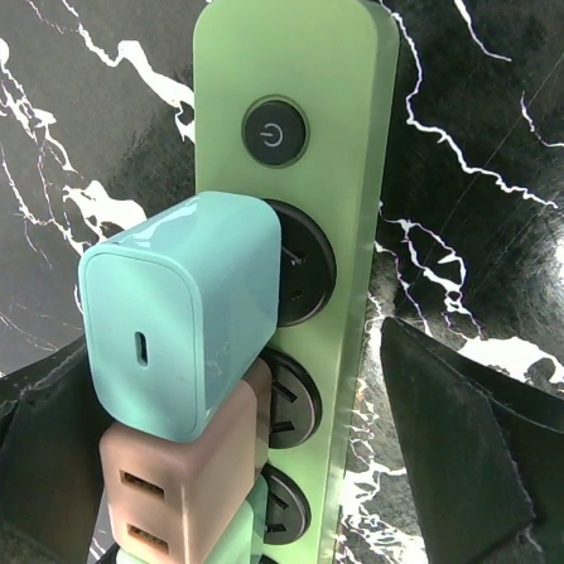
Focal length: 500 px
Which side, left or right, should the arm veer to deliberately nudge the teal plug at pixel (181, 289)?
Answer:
left
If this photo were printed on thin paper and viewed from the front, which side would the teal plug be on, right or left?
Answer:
left
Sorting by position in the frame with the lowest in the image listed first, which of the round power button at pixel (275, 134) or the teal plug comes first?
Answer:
the teal plug
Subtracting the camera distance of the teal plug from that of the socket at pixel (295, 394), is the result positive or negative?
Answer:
positive
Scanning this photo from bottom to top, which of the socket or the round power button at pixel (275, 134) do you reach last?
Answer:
the round power button
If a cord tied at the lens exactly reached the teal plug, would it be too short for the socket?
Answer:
yes
